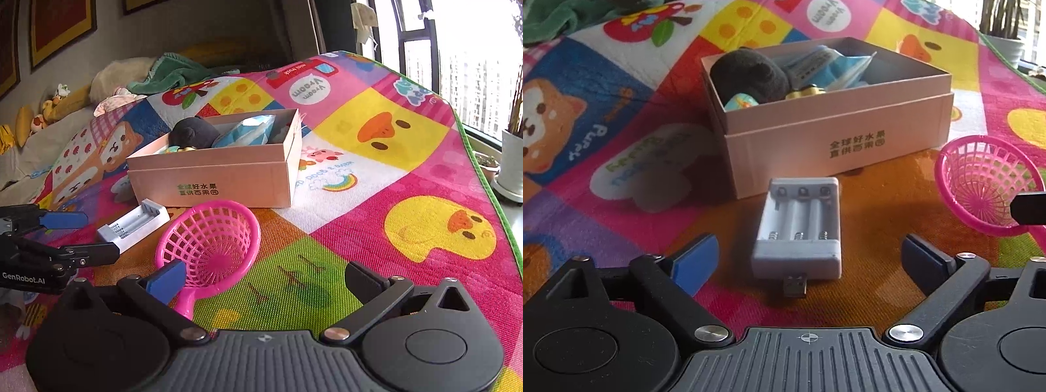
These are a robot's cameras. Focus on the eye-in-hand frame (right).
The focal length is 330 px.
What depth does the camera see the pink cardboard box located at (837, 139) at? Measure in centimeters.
25 centimeters.
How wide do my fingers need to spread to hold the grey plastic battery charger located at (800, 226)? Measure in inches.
2 inches
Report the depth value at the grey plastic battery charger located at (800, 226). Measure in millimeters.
I'd estimate 203 millimeters.
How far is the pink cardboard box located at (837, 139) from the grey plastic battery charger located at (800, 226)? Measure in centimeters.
Close to 8 centimeters.
